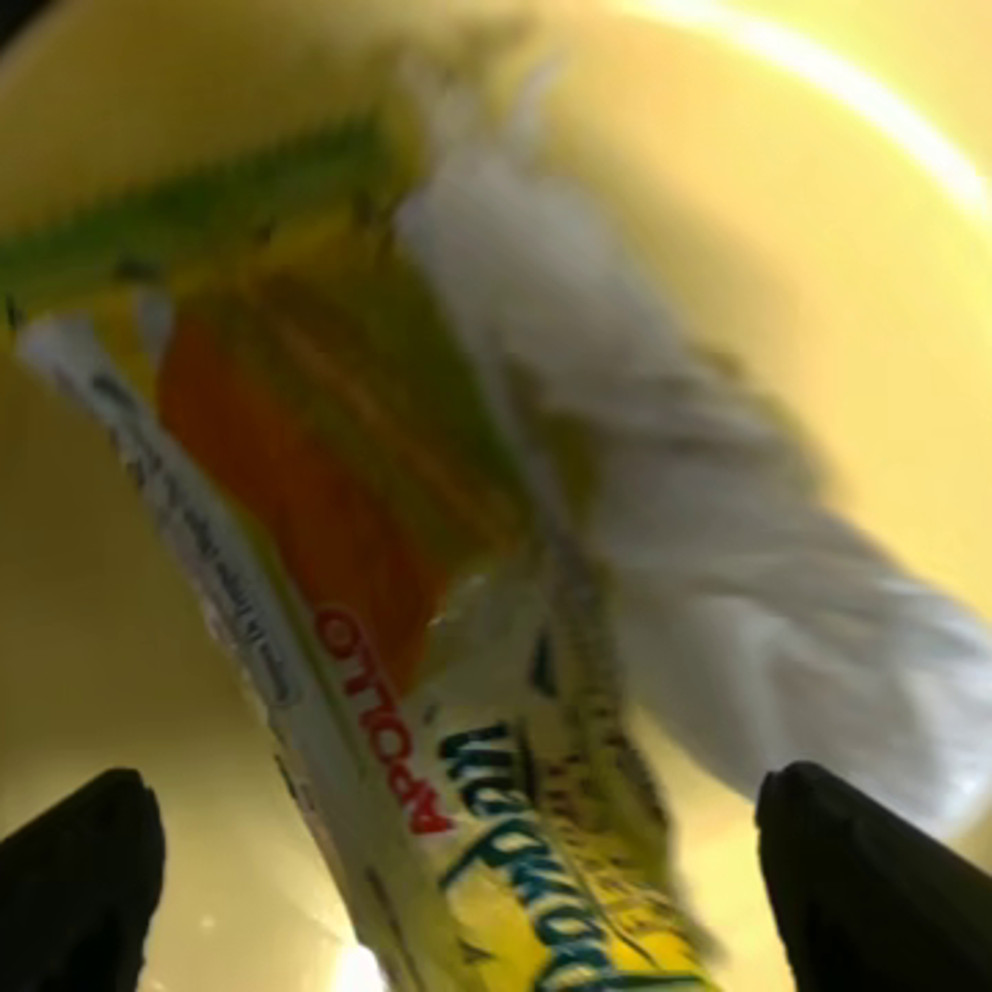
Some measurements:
The lateral offset of the yellow plate @ (891, 177) from the gripper fingertips is 6 centimeters right.
With respect to the fingers, the yellow-green snack wrapper @ (216, 307) is located on the left.
The remaining forward travel before the fingers are even with the yellow-green snack wrapper @ (216, 307) is 3 centimeters.
In the pointing direction, the distance still to close between the jaws and the yellow plate @ (891, 177) is 6 centimeters.
